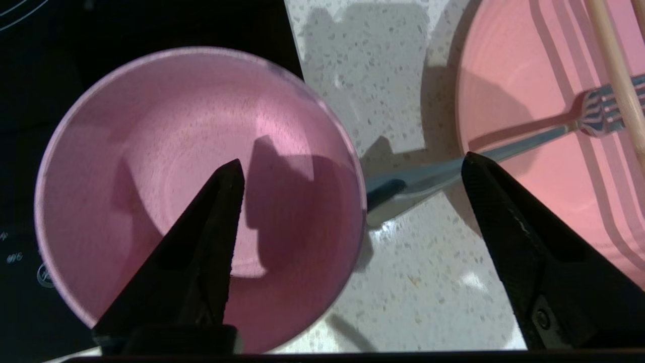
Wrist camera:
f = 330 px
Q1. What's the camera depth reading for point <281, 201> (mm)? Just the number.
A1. 174

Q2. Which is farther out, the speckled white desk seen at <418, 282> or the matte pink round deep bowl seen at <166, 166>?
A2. speckled white desk

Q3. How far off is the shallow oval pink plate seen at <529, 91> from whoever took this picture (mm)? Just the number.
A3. 190

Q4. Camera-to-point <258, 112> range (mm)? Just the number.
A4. 165

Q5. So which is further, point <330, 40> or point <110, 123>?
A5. point <330, 40>

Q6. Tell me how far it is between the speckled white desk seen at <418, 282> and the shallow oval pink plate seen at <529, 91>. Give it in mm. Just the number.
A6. 131

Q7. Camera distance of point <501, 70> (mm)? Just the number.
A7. 187

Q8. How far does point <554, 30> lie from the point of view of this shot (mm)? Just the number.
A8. 188

